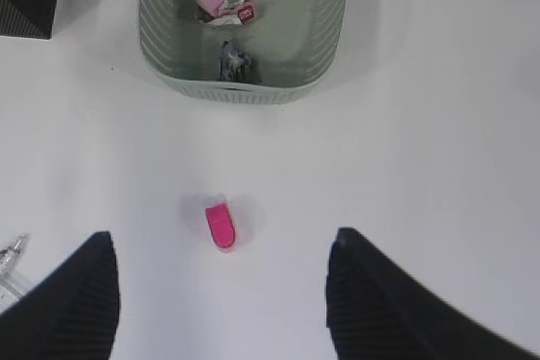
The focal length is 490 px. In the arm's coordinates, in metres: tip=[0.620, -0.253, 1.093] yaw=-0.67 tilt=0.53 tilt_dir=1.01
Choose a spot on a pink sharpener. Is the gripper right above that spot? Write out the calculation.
Pink sharpener: at (218, 215)
Going straight down, the gripper lands at: (235, 204)
Offset right in the picture ≈ -0.014 m
Offset up in the picture ≈ -0.008 m
Picture right, in the arm's axes = (cos(yaw), sin(yaw)) = (cos(-0.67), sin(-0.67)) = (0.784, -0.621)
Picture up, in the arm's axes = (-sin(yaw), cos(yaw)) = (0.621, 0.784)
Move = offset right × picture right + offset up × picture up = -0.014 × (0.784, -0.621) + (-0.008) × (0.621, 0.784) = (-0.016, 0.002) m
Target = tip + move = (0.620, -0.253) + (-0.016, 0.002) = (0.604, -0.251) m
Length of the move = √((-0.016)² + 0.002²) = 0.016 m
Lined up (within 0.02 m)? 0.016 < 0.02, so yes
